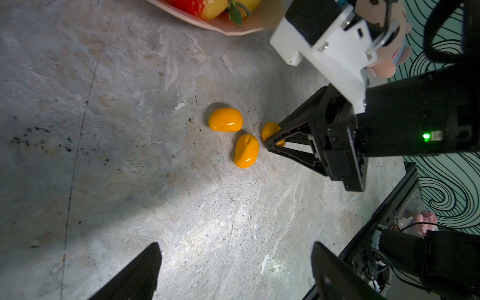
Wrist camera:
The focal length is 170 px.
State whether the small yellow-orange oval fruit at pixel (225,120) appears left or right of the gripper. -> Left
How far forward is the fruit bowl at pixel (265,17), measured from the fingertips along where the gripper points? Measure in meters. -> Approx. 0.134 meters
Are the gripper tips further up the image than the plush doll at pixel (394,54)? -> No
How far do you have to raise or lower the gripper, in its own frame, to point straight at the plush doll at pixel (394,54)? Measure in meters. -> Up 0.099 meters
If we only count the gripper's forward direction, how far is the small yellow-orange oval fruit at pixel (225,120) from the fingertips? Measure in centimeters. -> Approx. 11.0 centimeters
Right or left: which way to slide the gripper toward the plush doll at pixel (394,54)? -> Right
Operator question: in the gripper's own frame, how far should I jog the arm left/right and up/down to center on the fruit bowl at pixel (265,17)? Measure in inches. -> Right 1.1 inches, then up 4.9 inches
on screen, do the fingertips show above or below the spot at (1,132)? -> Below
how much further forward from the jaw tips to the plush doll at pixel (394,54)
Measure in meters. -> Approx. 0.243 meters
